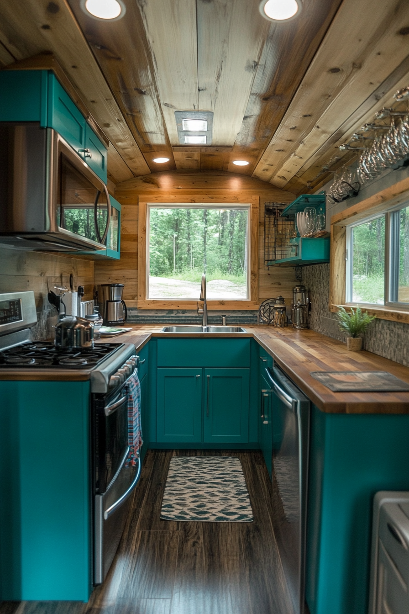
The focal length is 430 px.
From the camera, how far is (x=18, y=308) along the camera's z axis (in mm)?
2152

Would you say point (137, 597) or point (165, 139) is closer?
point (137, 597)

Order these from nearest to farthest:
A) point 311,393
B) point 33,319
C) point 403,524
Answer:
point 403,524 → point 311,393 → point 33,319

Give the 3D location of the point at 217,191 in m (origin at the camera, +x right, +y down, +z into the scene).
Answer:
(0.11, -1.05, 3.88)

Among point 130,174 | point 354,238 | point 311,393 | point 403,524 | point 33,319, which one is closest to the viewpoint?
point 403,524

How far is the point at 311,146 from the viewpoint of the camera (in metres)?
2.68

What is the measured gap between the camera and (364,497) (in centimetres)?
142

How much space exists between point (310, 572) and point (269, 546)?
56 cm

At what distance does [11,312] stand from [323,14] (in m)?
1.81

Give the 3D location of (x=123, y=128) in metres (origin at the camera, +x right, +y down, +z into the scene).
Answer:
(-0.51, -1.12, 2.69)

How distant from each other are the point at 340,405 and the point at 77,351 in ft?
4.19

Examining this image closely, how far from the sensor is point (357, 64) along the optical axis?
171 cm

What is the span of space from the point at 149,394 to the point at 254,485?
98cm

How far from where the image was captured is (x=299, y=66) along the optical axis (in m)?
1.87

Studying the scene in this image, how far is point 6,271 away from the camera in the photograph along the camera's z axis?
2119 millimetres

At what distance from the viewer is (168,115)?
253 cm

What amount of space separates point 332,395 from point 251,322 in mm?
2452

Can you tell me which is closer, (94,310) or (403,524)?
(403,524)

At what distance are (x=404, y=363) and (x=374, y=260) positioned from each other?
770 millimetres

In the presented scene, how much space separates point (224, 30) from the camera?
65.3 inches

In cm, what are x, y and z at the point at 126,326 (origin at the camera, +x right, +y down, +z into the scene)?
(-65, 17, 359)

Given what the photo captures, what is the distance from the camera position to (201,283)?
3.92 metres

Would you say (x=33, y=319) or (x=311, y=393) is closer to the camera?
(x=311, y=393)
